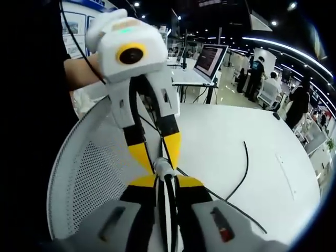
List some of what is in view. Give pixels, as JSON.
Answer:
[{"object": "thin black cable", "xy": [171, 202]}]

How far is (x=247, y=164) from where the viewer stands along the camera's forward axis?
0.335 meters

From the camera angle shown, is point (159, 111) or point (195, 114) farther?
point (195, 114)

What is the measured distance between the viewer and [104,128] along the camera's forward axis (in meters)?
0.194

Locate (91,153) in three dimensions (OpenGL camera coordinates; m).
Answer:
(-0.126, -0.043, -0.148)

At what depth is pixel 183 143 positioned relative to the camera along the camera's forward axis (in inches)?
16.39

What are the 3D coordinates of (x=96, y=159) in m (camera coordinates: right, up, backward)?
(-0.122, -0.054, -0.154)

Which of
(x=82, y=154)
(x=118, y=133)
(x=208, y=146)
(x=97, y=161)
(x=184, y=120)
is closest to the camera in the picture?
(x=82, y=154)

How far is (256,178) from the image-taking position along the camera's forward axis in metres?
0.280

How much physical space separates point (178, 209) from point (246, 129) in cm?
61.5

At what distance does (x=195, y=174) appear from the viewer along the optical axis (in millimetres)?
319

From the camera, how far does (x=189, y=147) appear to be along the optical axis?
1.319ft

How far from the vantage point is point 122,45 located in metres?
0.068

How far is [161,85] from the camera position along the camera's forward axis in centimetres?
13.2

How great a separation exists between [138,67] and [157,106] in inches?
2.08

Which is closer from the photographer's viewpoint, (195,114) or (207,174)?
(207,174)

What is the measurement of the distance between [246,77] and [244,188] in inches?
150.87

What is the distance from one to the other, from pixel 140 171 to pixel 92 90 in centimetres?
106.3
